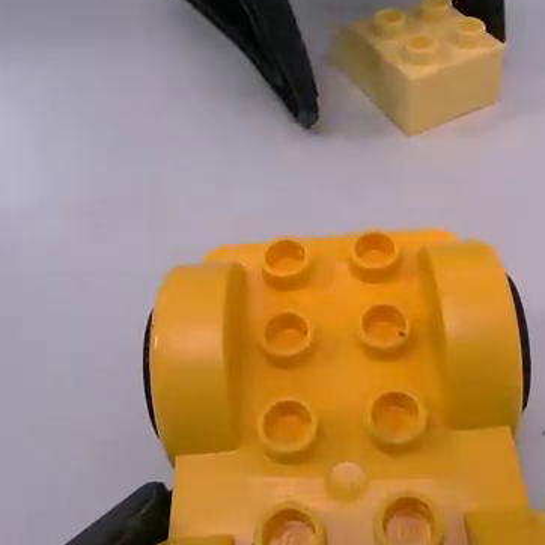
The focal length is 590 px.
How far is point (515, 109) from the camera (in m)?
0.178
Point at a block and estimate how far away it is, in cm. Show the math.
Position in the image: (428, 62)
Edge pixels: (376, 13), (476, 109)
Apparent size = √((476 − 376)² + (109 − 13)²) = 139 px
Actual size ≈ 4.0 cm
Depth = focal length × actual size ÷ apparent size = 590 × 4.0 ÷ 139 = 17.0 cm
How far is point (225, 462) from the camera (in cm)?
8.6
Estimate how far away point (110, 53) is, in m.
0.208
